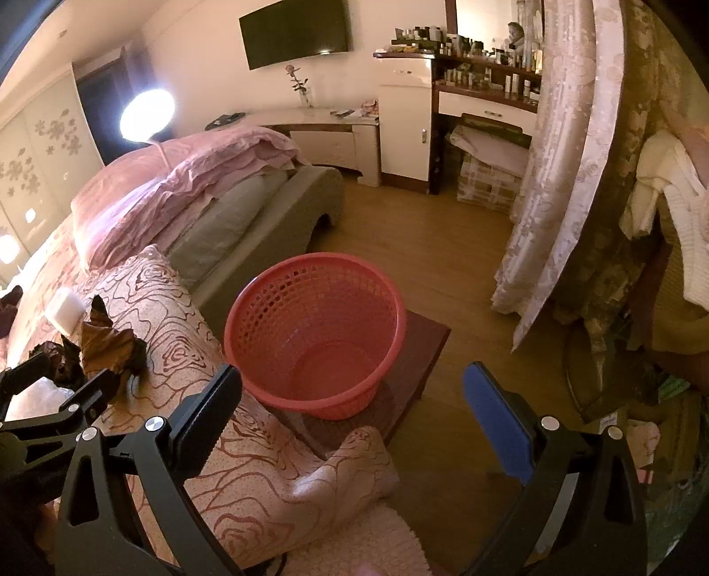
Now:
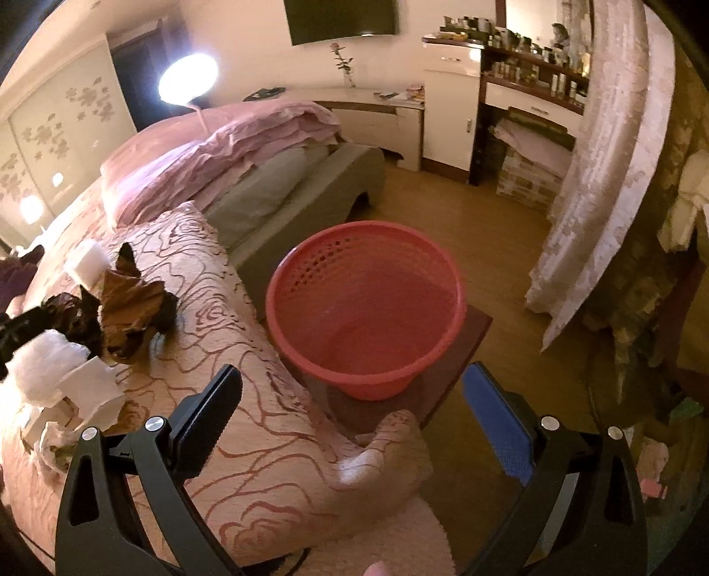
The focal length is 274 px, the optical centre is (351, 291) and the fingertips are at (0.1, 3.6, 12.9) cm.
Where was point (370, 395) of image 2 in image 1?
[333, 415]
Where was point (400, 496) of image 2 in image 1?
[355, 507]
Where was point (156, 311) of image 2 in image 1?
[128, 357]
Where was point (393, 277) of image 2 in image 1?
[344, 302]
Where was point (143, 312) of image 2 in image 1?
[117, 358]
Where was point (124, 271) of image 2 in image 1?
[98, 321]
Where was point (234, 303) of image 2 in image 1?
[196, 343]
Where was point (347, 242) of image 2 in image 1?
[296, 274]
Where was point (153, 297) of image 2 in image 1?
[124, 344]
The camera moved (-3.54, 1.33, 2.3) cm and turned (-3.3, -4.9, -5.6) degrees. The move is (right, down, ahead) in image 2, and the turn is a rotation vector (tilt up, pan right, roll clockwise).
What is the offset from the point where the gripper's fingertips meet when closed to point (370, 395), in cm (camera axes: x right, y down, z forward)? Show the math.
In image 1: (333, 415)
Lens distortion: too large to triangulate
Estimated depth ≈ 33.3 cm
Right of the camera ≈ 2.4 cm
Down from the camera ≈ 13.3 cm
Offset = (right, down, depth) − fingertips = (2.4, 13.3, 33.3) − (0.1, 3.6, 12.9) = (2.3, 9.7, 20.4) cm
Between the fingers? no
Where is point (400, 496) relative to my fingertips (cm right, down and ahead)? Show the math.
In image 1: (355, 507)
Lens distortion: too large to triangulate
Estimated depth ≈ 16.2 cm
Right of the camera ≈ 3.7 cm
Down from the camera ≈ 15.5 cm
Offset = (right, down, depth) − fingertips = (3.7, 15.5, 16.2) − (0.1, 3.6, 12.9) = (3.6, 11.9, 3.3) cm
Between the fingers? no
